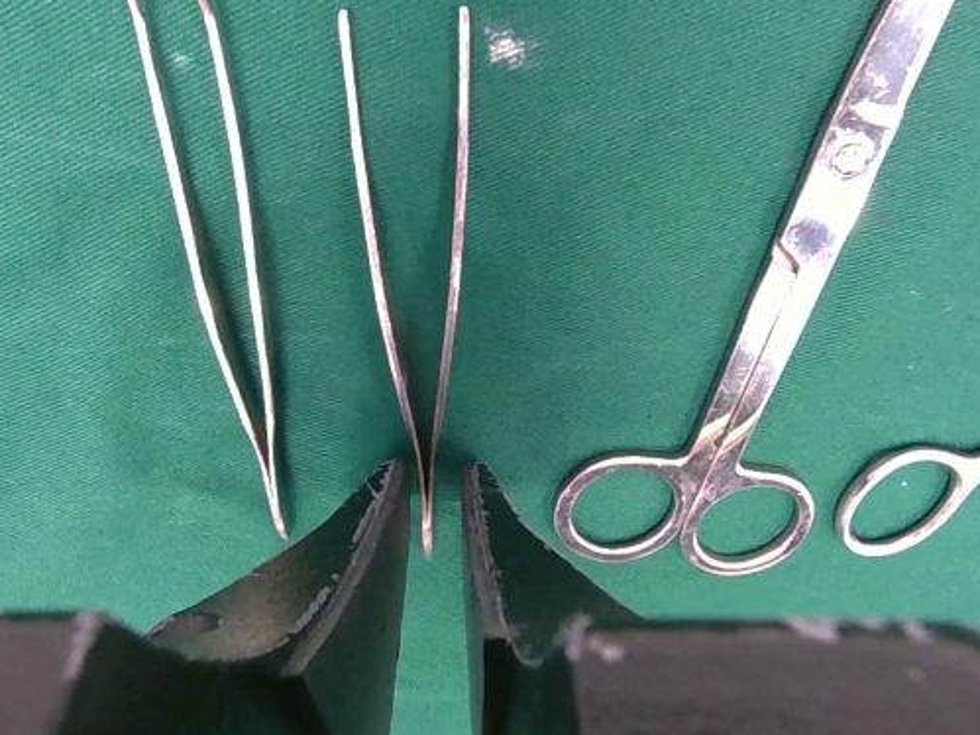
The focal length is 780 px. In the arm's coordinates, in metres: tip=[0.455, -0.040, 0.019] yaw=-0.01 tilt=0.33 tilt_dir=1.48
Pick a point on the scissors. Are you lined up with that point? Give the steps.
Scissors: at (802, 262)
Going straight down, the gripper lands at: (437, 477)
Error right in the image: about 0.060 m
Error up in the image: about 0.045 m
Image right, in the arm's axes = (cos(yaw), sin(yaw)) = (cos(-0.01), sin(-0.01)) = (1.000, -0.010)
Image up, in the arm's axes = (-sin(yaw), cos(yaw)) = (0.010, 1.000)
Move = error right * image right + error up * image up = 0.060 * (1.000, -0.010) + 0.045 * (0.010, 1.000) = (0.060, 0.044) m
New position = tip + move = (0.455, -0.040) + (0.060, 0.044) = (0.515, 0.004) m
Distance to move = sqrt(0.060^2 + 0.044^2) = 0.074 m
Lined up (within 0.02 m)? 0.074 >= 0.02, so no
